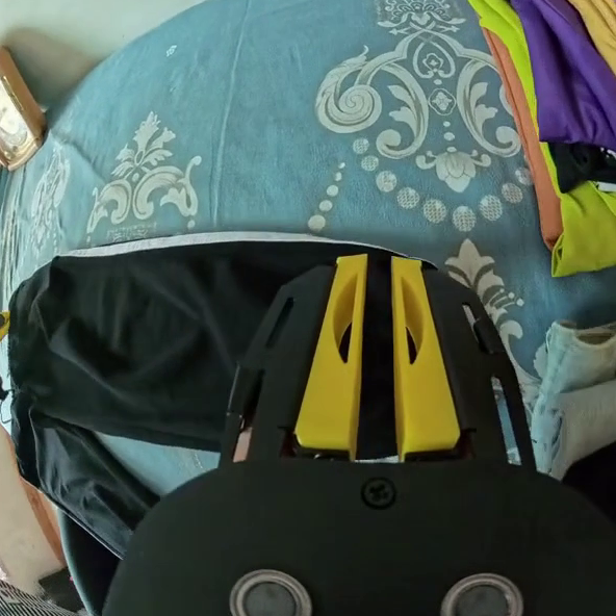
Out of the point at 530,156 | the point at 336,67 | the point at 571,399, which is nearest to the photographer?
the point at 571,399

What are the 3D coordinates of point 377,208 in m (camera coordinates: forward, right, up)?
(0.200, 0.049, 0.073)

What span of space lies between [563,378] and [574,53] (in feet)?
0.56

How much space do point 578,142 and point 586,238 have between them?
6.2cm

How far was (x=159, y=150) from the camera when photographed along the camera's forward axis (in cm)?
29.5

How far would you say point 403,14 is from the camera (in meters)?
0.19

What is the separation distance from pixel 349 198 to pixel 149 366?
0.819 ft

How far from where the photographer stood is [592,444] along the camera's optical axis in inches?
3.89

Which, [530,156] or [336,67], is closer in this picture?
[530,156]

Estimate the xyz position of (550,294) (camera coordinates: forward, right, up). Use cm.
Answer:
(15.1, 16.2, 0.4)

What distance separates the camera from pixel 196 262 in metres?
0.24

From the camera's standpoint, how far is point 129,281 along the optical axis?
0.29 metres

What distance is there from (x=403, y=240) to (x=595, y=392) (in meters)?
0.15

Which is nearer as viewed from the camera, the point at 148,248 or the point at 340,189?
the point at 340,189

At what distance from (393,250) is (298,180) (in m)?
0.10

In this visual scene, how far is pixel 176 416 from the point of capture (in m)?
0.26

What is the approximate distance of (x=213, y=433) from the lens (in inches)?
9.52

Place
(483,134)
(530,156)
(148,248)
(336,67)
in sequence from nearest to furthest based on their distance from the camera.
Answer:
(530,156)
(483,134)
(336,67)
(148,248)

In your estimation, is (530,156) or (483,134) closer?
(530,156)

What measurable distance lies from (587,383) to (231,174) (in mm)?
312

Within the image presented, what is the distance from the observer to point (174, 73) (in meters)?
0.30

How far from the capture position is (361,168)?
20.5 centimetres

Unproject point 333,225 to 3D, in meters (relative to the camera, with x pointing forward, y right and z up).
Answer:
(0.213, 0.018, 0.062)
